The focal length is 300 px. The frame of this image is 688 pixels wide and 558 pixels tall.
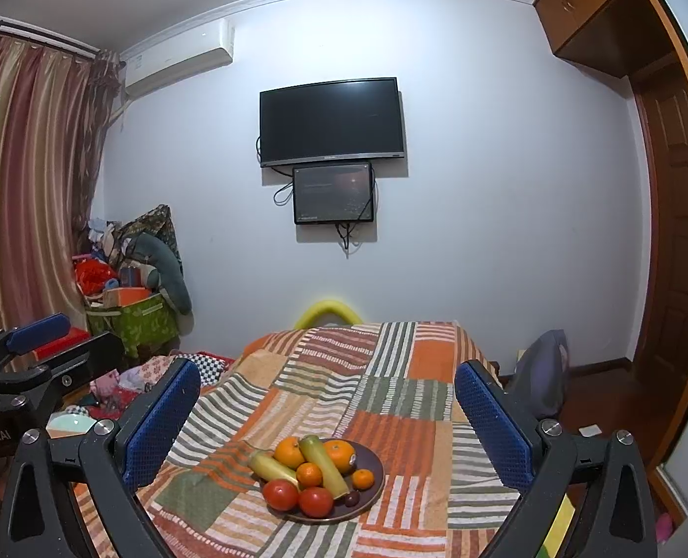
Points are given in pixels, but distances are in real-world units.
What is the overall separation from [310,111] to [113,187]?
1.524m

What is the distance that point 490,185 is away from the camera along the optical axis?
4.545 feet

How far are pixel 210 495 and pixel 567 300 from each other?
1.868 metres

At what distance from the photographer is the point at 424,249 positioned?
1494mm

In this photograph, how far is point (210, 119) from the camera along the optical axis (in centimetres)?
149.9

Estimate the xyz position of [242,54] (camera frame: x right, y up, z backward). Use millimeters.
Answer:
(-592, 1358, -1399)

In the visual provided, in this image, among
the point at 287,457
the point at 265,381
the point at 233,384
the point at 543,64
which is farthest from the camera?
the point at 543,64

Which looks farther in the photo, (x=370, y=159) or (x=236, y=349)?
(x=236, y=349)

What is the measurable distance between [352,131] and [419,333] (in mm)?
1019

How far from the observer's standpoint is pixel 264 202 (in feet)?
5.094

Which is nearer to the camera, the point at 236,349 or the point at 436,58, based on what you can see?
the point at 436,58

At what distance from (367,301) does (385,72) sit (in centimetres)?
123.8

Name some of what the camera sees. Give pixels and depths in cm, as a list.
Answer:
- grey bag (544,371): 123.5 cm

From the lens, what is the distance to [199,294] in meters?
1.706

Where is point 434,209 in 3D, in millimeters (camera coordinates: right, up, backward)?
(453, 343, -1450)

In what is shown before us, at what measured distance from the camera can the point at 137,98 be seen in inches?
59.97

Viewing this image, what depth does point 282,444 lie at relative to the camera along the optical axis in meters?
0.435

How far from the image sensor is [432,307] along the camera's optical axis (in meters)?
1.544
